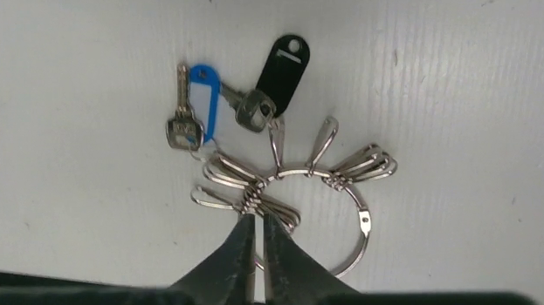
Question: Which object has less sideways clearance from the picture's left border, the key at (185, 132) or the black tag at (287, 57)? Return JSON.
Answer: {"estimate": "the key"}

Question: Someone behind the camera is looking at the blue tag at (203, 75). Which way should they turn their head to see the black tag at (287, 57), right or left? Return JSON.
Answer: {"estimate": "right"}

Question: Of two statements, 'the key at (185, 132) is left of the centre' and 'the key at (185, 132) is right of the centre', which is true, the first or the second? Return JSON.
Answer: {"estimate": "the first"}

